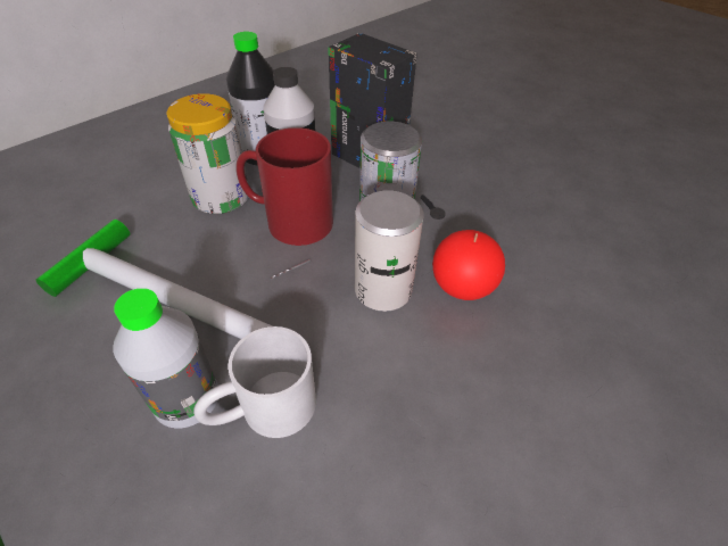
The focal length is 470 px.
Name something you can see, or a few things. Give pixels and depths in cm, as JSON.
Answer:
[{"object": "box", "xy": [366, 90], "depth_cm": 60.7}, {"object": "jar", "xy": [207, 151], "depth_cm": 55.3}, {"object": "bottle", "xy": [249, 90], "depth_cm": 61.7}, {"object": "can", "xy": [386, 249], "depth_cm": 44.9}]

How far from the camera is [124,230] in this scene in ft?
1.893

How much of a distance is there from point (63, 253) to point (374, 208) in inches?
15.60

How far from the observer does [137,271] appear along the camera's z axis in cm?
52.3

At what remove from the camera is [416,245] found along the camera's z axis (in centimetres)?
46.6

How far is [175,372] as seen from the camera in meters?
0.371

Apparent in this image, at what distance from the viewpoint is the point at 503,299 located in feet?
1.773

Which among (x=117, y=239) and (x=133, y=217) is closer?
(x=117, y=239)

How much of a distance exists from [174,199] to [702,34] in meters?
1.206

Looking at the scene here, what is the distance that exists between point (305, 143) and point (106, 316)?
0.980 feet

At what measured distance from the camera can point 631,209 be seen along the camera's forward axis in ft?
2.145

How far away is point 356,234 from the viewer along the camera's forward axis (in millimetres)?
467

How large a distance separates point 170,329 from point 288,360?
4.85 inches

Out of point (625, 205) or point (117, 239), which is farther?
point (625, 205)

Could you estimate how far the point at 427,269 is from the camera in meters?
0.570

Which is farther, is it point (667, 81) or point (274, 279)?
point (667, 81)

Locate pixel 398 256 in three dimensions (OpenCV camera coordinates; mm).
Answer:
(34, -16, 458)

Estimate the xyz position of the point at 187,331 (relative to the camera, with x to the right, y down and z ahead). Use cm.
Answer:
(-14.0, 4.6, 37.5)
